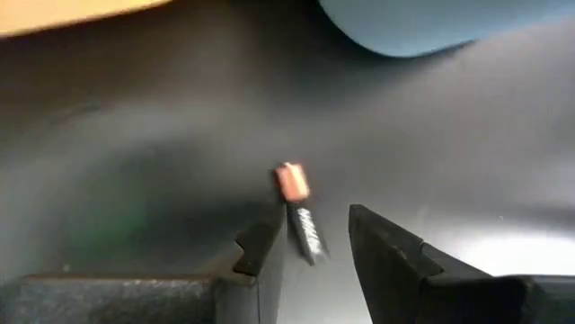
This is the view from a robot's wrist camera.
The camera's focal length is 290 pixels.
lateral gap to the dark Duracell battery at (292, 180) - left: 0.9 centimetres
